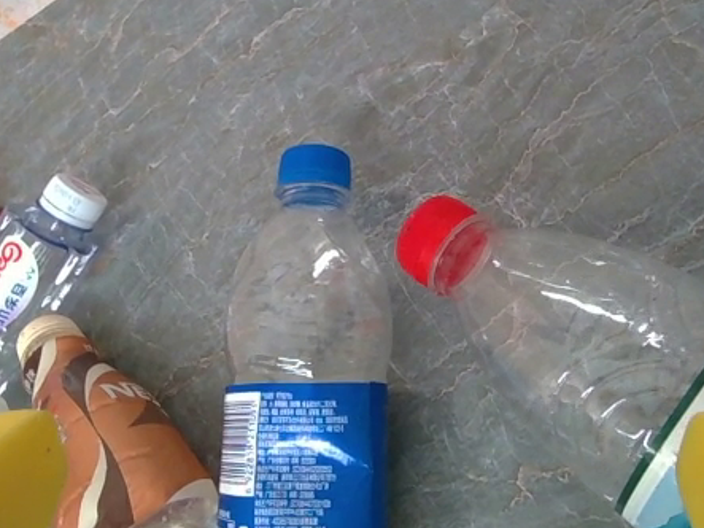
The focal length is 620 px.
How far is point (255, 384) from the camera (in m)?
0.213
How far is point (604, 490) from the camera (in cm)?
14.9
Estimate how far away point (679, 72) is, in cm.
22.7
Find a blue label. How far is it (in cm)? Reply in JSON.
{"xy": [307, 482], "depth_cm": 19.7}
